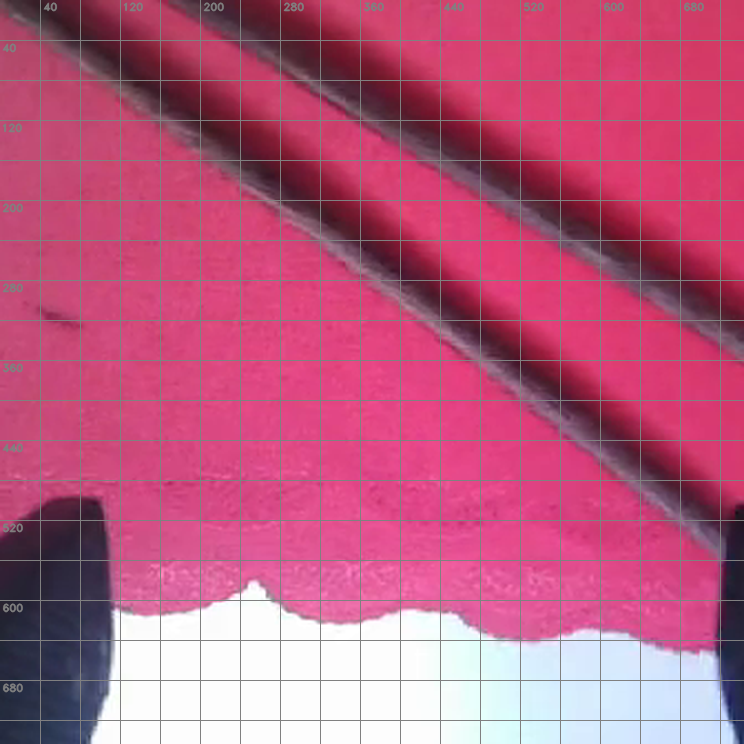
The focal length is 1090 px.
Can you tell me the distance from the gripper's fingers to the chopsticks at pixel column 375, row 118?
8.2 centimetres.
